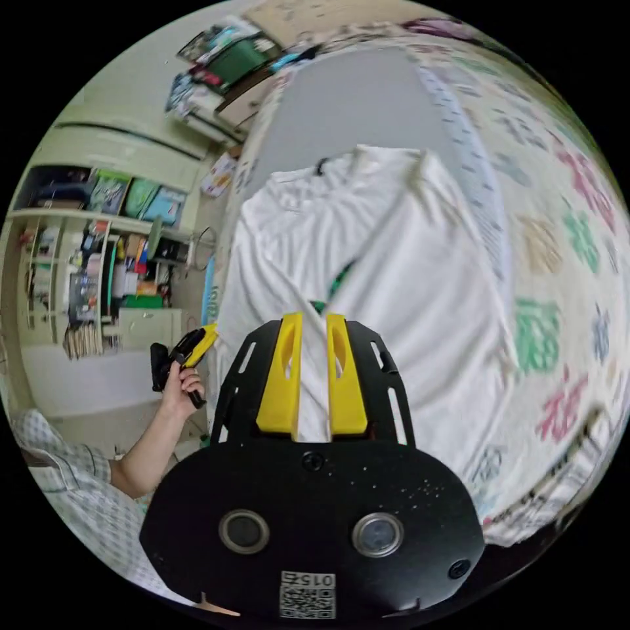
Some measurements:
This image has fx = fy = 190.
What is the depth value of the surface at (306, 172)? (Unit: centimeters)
28.7 centimeters, roughly.

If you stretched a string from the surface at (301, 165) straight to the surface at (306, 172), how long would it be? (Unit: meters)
roughly 0.030 meters

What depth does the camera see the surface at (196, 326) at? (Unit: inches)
58.3 inches from the camera.

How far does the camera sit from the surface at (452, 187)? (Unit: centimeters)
It's roughly 17.3 centimeters from the lens.

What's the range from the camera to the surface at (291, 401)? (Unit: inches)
About 2.6 inches.

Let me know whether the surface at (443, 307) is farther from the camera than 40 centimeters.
Nope

